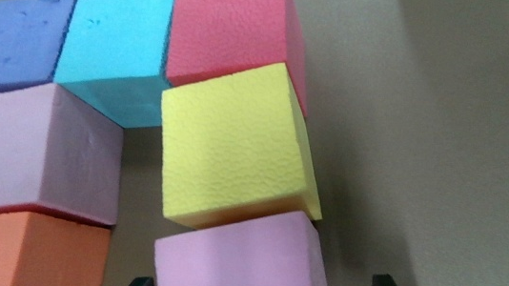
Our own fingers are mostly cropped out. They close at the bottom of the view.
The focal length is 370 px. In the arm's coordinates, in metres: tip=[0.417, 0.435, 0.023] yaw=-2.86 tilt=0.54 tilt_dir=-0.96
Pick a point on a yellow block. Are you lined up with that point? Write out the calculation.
Yellow block: at (236, 165)
Spot straight below the gripper: (264, 282)
Error right in the picture: about -0.003 m
Error up in the picture: about 0.044 m
Picture right, in the arm's axes = (cos(yaw), sin(yaw)) = (cos(-2.86), sin(-2.86)) = (-0.961, -0.278)
Picture up, in the arm's axes = (-sin(yaw), cos(yaw)) = (0.278, -0.961)
Move = error right * picture right + error up * picture up = -0.003 * (-0.961, -0.278) + 0.044 * (0.278, -0.961) = (0.015, -0.041) m
New position = tip + move = (0.417, 0.435) + (0.015, -0.041) = (0.432, 0.394) m
Length of the move = sqrt(0.015^2 + (-0.041)^2) = 0.044 m
Lined up (within 0.02 m)? 0.044 >= 0.02, so no
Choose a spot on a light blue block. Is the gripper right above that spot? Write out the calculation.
Light blue block: at (111, 61)
Spot straight below the gripper: (264, 282)
Error right in the picture: about -0.073 m
Error up in the picture: about 0.107 m
Picture right, in the arm's axes = (cos(yaw), sin(yaw)) = (cos(-2.86), sin(-2.86)) = (-0.961, -0.278)
Picture up, in the arm's axes = (-sin(yaw), cos(yaw)) = (0.278, -0.961)
Move = error right * picture right + error up * picture up = -0.073 * (-0.961, -0.278) + 0.107 * (0.278, -0.961) = (0.100, -0.083) m
New position = tip + move = (0.417, 0.435) + (0.100, -0.083) = (0.517, 0.352) m
Length of the move = sqrt(0.100^2 + (-0.083)^2) = 0.130 m
Lined up (within 0.02 m)? 0.130 >= 0.02, so no
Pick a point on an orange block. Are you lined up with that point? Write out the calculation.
Orange block: at (42, 260)
Spot straight below the gripper: (264, 282)
Error right in the picture: about -0.102 m
Error up in the picture: about 0.011 m
Picture right, in the arm's axes = (cos(yaw), sin(yaw)) = (cos(-2.86), sin(-2.86)) = (-0.961, -0.278)
Picture up, in the arm's axes = (-sin(yaw), cos(yaw)) = (0.278, -0.961)
Move = error right * picture right + error up * picture up = -0.102 * (-0.961, -0.278) + 0.011 * (0.278, -0.961) = (0.101, 0.018) m
New position = tip + move = (0.417, 0.435) + (0.101, 0.018) = (0.518, 0.453) m
Length of the move = sqrt(0.101^2 + 0.018^2) = 0.103 m
Lined up (within 0.02 m)? 0.103 >= 0.02, so no
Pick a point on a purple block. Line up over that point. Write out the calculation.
Purple block: at (50, 151)
Spot straight below the gripper: (264, 282)
Error right in the picture: about -0.101 m
Error up in the picture: about 0.061 m
Picture right, in the arm's axes = (cos(yaw), sin(yaw)) = (cos(-2.86), sin(-2.86)) = (-0.961, -0.278)
Picture up, in the arm's axes = (-sin(yaw), cos(yaw)) = (0.278, -0.961)
Move = error right * picture right + error up * picture up = -0.101 * (-0.961, -0.278) + 0.061 * (0.278, -0.961) = (0.114, -0.031) m
New position = tip + move = (0.417, 0.435) + (0.114, -0.031) = (0.531, 0.404) m
Length of the move = sqrt(0.114^2 + (-0.031)^2) = 0.118 m
Lined up already (within 0.02 m)? 0.118 >= 0.02, so no
